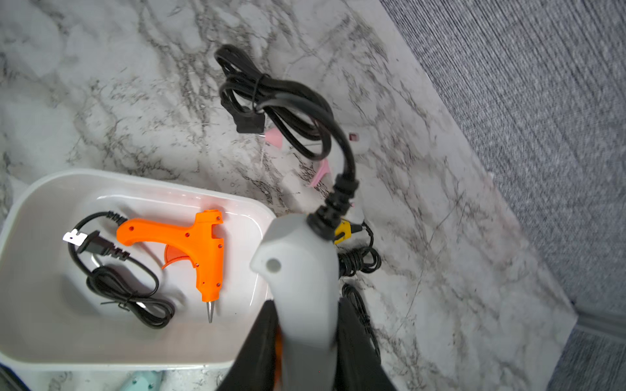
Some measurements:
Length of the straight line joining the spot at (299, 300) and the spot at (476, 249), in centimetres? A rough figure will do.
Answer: 49 centimetres or so.
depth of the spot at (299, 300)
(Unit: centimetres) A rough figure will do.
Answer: About 7 centimetres from the camera.
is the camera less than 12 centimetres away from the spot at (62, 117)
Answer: no
